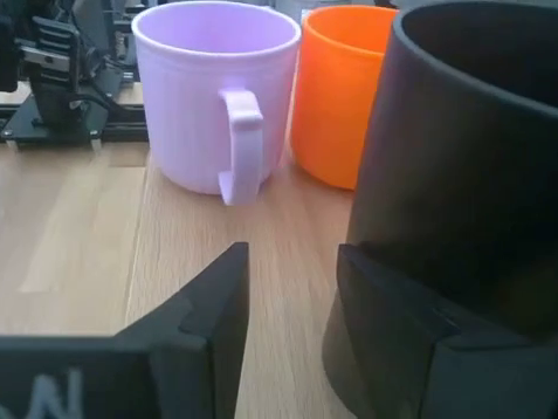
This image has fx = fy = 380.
hand lined up w/ the orange mug seen at (344, 31) to within 4 cm? (Y/N)
Answer: N.
Distance of the lilac mug seen at (214, 45) from the gripper fingertips (cm)? Digits only.
Answer: 17.3
Estimate the distance between the camera and the orange mug seen at (344, 31). Use cm. Digits only.
Answer: 22.9
